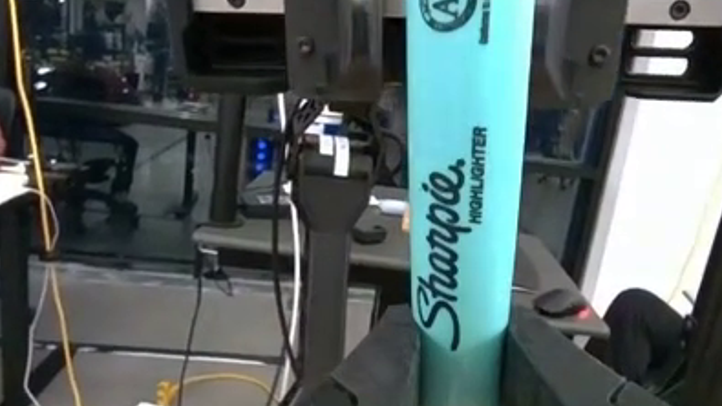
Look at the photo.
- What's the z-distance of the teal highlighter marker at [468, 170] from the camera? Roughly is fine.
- about 8 cm
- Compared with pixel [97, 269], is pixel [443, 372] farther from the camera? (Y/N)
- N
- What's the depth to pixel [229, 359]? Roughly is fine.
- about 246 cm
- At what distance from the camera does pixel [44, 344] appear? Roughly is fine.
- about 230 cm
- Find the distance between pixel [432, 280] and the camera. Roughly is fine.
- about 9 cm
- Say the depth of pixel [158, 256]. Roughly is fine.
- about 321 cm
